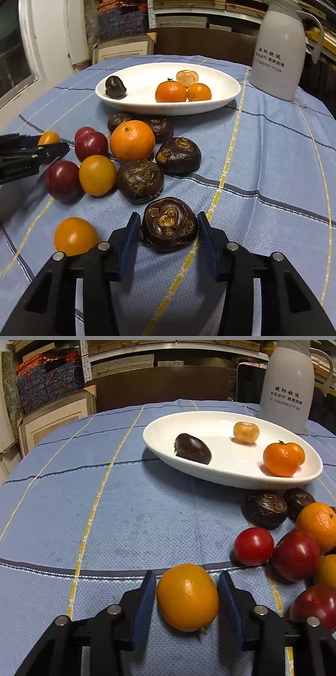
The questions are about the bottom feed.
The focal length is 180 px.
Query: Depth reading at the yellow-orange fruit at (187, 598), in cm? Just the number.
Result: 9.2
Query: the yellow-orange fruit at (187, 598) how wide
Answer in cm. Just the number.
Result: 3.6
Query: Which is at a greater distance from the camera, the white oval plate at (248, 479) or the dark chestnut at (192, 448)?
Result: dark chestnut
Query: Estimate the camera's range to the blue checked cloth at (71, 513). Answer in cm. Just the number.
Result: 17.1
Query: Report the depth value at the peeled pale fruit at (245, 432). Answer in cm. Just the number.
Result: 23.7
